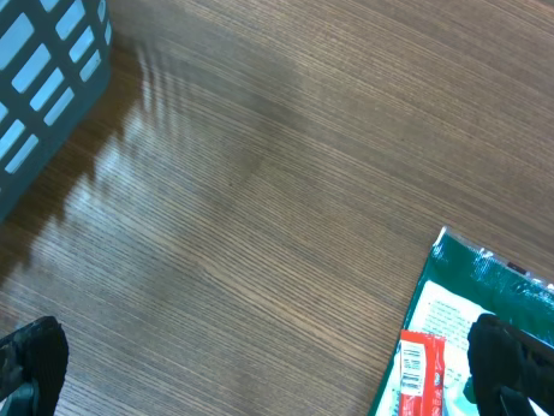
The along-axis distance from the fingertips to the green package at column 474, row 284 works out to 16.5 centimetres.
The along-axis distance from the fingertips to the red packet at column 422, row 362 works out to 12.5 centimetres.
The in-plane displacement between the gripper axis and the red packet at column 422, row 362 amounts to 10.7 centimetres right and 15.1 centimetres down.
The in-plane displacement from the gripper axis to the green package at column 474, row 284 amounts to 15.4 centimetres right and 11.3 centimetres down.
